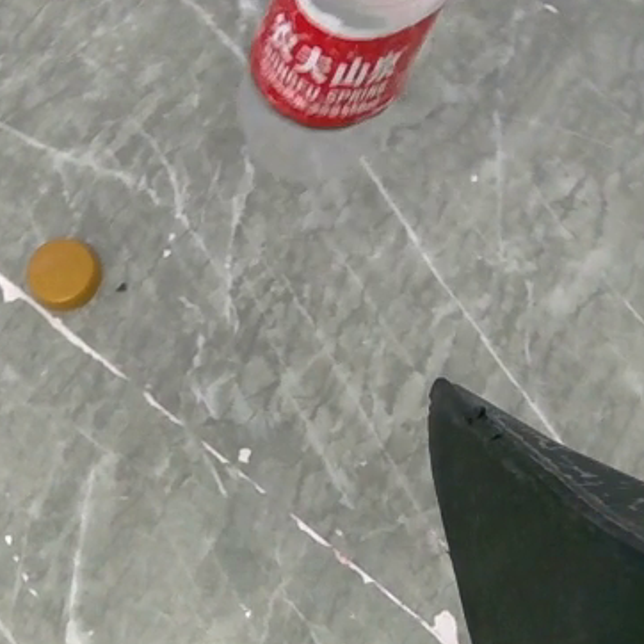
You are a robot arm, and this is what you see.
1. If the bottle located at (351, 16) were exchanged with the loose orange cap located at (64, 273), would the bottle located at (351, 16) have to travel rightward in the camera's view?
No
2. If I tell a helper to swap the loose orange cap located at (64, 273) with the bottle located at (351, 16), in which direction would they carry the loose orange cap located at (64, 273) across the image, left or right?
Right
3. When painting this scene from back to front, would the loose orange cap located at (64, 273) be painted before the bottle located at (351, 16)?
Yes
